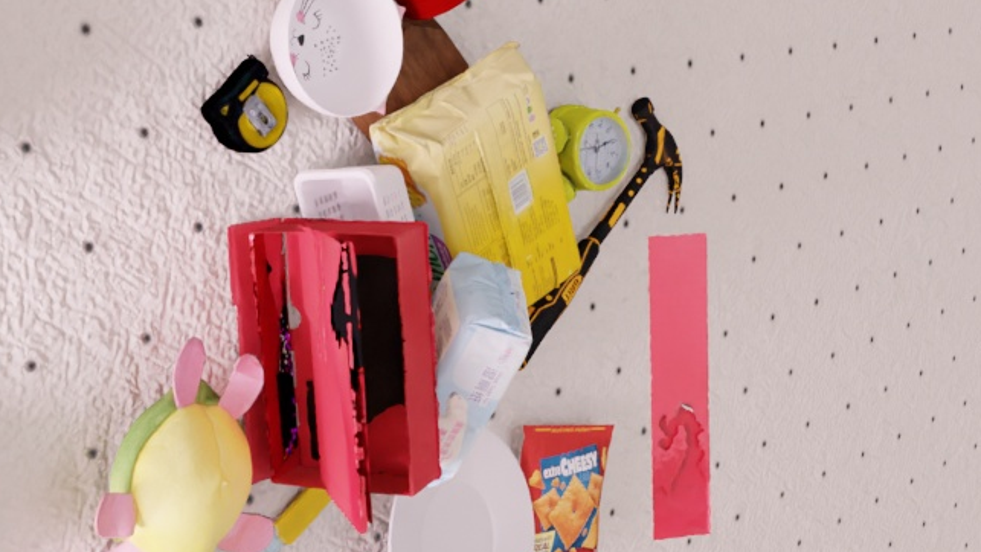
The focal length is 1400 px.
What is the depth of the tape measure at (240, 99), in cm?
105.0
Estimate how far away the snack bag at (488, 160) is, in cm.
119.1
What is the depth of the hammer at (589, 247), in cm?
135.3
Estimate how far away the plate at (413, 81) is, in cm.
116.8
